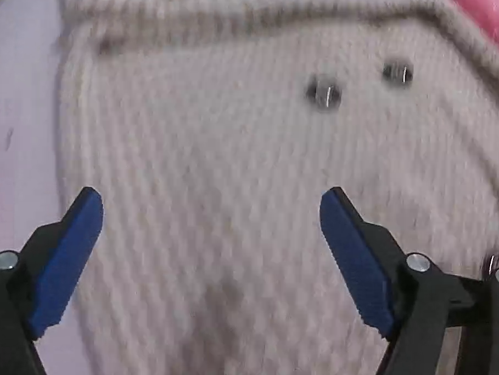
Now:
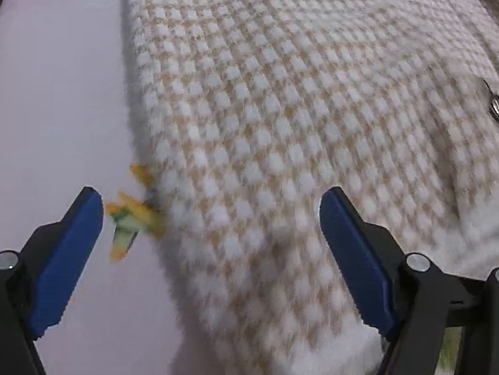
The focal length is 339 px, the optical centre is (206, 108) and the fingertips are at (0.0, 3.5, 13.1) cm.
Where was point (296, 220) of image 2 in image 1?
out of view
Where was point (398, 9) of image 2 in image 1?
[391, 171]
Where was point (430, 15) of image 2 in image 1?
[429, 157]
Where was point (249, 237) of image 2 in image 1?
out of view
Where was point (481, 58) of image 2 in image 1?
[485, 202]
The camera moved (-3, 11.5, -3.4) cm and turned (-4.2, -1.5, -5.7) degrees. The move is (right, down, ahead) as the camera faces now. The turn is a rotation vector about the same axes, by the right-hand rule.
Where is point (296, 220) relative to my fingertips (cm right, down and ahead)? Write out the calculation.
Match in image 1: out of view, so can't triangulate
Depth by eye ≈ 14.0 cm
Right of the camera ≈ 4.0 cm
Down from the camera ≈ 4.9 cm
Offset = (right, down, depth) - fingertips = (4.0, 4.9, 14.0) - (0.0, 3.5, 13.1) = (4.0, 1.4, 0.9) cm
Between the fingers? maybe
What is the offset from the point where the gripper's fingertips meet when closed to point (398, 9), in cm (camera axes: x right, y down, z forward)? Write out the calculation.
Match in image 1: (391, 171)
Lens distortion: too large to triangulate
Depth by eye ≈ 22.7 cm
Right of the camera ≈ 15.1 cm
Down from the camera ≈ -7.8 cm
Offset = (right, down, depth) - fingertips = (15.1, -7.8, 22.7) - (0.0, 3.5, 13.1) = (15.1, -11.3, 9.6) cm
Between the fingers? no
